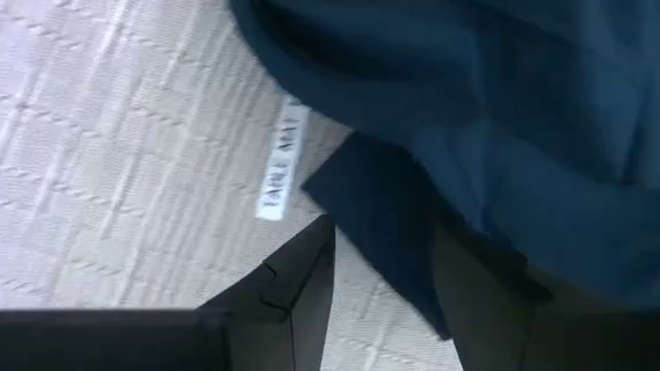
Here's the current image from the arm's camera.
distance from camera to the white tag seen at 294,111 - 0.139 meters
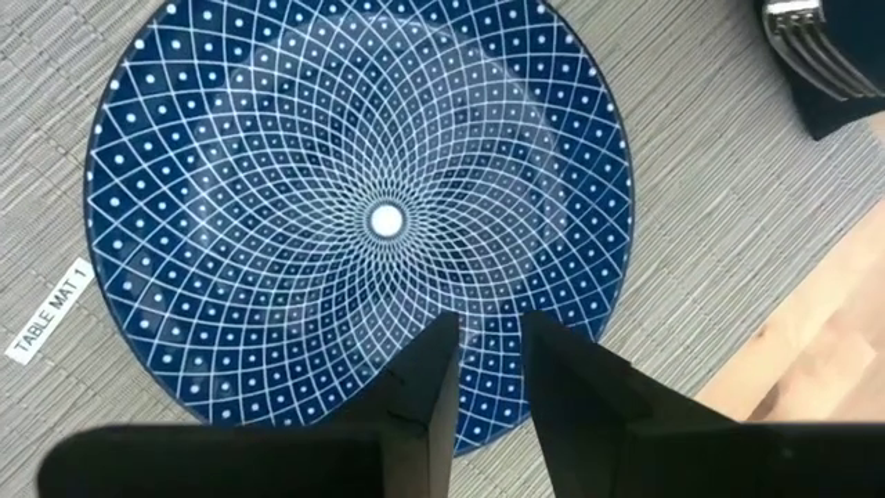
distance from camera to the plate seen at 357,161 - 0.187 meters
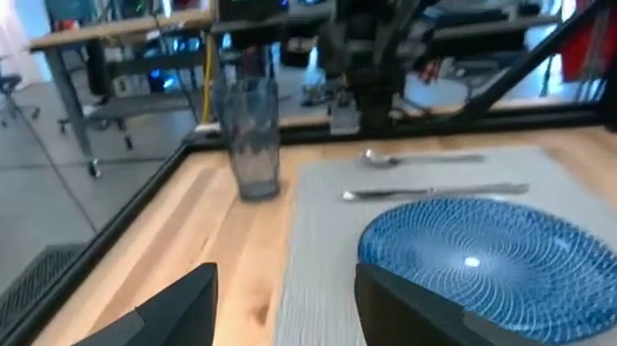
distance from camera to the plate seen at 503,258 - 0.364 meters
